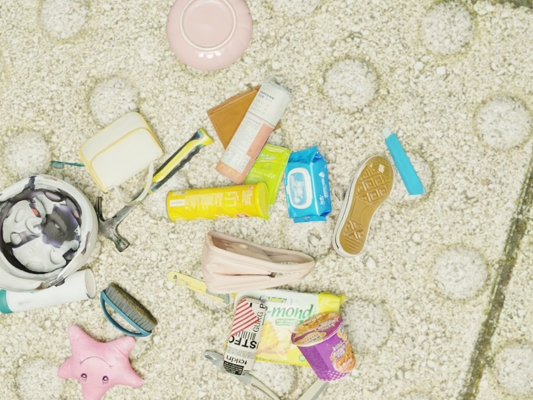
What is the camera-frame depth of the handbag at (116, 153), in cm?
109.3
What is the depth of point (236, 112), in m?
1.09
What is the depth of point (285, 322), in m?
1.06
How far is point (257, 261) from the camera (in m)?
1.00
